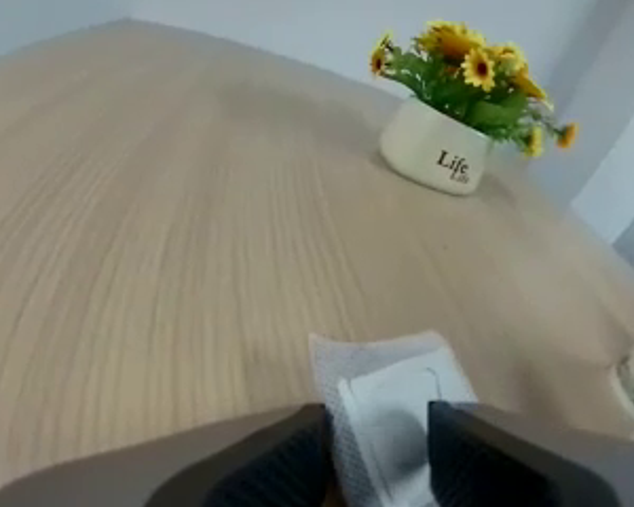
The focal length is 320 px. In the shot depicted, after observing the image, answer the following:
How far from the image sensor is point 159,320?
0.397 ft

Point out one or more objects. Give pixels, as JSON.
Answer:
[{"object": "small white sachet", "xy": [392, 427]}]

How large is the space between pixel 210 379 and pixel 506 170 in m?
0.659

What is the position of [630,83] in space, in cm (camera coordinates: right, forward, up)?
(90.8, 60.8, 51.7)

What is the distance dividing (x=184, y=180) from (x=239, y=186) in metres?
0.035

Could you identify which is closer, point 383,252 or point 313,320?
point 313,320

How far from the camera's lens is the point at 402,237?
22.4 centimetres

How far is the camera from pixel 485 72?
227 mm

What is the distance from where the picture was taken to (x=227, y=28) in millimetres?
610

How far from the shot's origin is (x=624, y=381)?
0.499 ft

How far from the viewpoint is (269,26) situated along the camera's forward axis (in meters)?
0.621

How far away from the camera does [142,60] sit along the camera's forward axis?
35.9 centimetres

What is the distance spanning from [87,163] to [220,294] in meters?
0.129

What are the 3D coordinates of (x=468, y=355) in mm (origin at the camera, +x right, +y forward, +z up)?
(79, 153, -55)

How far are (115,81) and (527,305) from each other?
0.435 m

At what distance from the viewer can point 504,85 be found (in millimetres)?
251

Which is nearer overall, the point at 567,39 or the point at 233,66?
the point at 233,66

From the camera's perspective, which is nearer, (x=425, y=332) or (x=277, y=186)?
(x=425, y=332)
